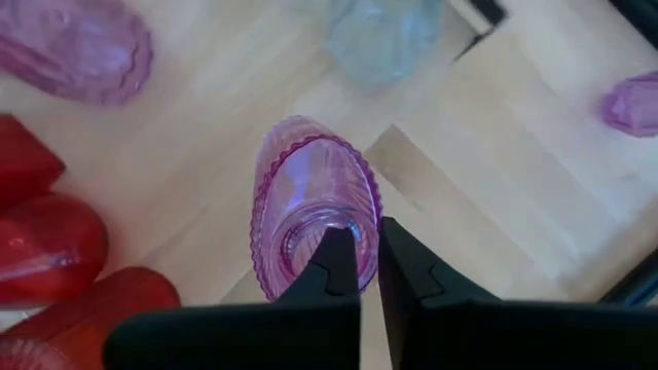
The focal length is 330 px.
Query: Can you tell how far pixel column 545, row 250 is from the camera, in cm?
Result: 37.1 centimeters
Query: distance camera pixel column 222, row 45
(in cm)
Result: 21.8 centimeters
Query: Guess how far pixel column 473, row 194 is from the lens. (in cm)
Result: 36.6 centimeters
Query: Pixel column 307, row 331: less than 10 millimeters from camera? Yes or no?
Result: no
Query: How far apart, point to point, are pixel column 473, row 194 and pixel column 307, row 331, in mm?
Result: 369 millimeters
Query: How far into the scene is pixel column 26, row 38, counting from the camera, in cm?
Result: 15.2 centimeters
